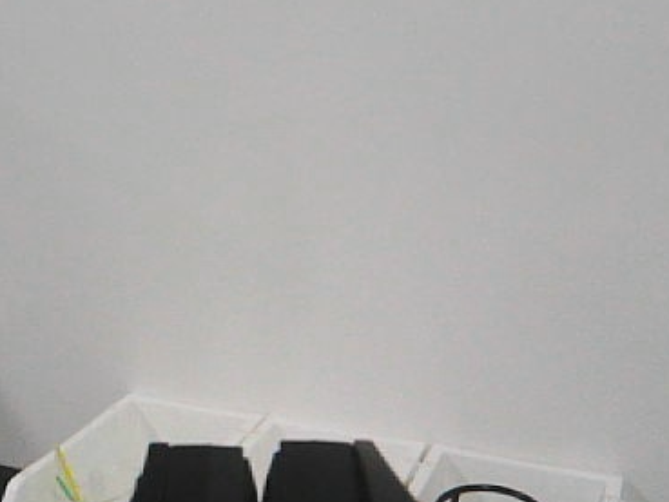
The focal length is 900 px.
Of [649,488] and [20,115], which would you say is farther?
[20,115]

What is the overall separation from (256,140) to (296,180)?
0.051 m

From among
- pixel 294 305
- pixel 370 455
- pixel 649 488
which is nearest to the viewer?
pixel 370 455

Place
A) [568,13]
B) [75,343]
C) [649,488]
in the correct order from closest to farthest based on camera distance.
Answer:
[568,13] < [649,488] < [75,343]

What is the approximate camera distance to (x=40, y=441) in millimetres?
985

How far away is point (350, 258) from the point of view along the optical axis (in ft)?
2.616

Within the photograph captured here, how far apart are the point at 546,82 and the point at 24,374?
2.049ft

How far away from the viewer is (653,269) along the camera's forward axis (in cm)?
71.3

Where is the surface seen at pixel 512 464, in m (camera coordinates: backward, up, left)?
(-0.793, -0.185, -0.152)

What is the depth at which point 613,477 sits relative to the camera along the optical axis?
76.3 centimetres

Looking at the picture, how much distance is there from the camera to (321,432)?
2.785 ft

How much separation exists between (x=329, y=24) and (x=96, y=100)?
0.246 metres

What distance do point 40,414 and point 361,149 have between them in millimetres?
486

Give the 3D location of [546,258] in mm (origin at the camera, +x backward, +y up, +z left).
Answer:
(-739, -6, -168)

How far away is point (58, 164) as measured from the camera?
2.904ft

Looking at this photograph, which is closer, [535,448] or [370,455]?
[370,455]

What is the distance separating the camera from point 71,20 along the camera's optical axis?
841 millimetres

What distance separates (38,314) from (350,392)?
35.5 centimetres

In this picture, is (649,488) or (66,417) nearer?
(649,488)

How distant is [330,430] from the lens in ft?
2.780

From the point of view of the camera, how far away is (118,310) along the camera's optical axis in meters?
0.903

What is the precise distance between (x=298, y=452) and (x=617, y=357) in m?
0.666

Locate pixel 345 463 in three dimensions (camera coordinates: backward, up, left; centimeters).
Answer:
(-11.3, -2.7, -0.1)
